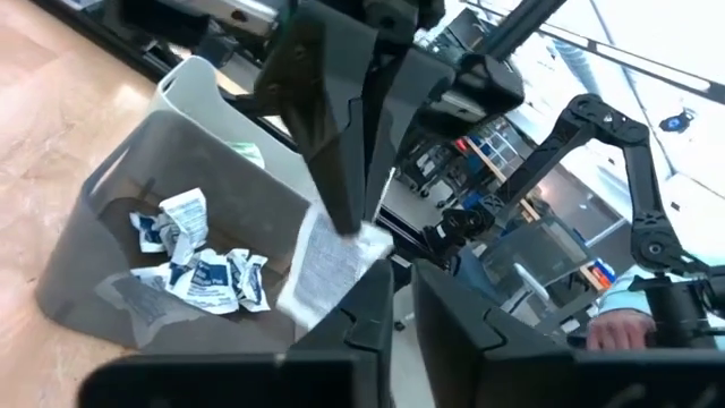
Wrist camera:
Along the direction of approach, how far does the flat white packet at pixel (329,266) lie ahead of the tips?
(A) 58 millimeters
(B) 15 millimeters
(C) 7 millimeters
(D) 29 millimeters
(D)
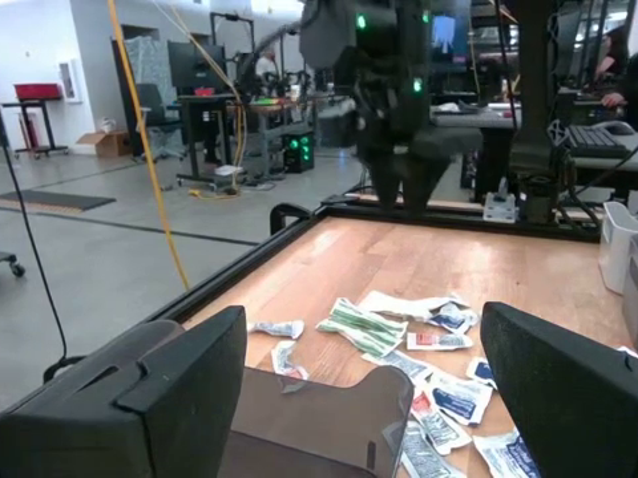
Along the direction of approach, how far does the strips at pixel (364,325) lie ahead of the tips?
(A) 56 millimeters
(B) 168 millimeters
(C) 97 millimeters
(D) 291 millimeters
(D)
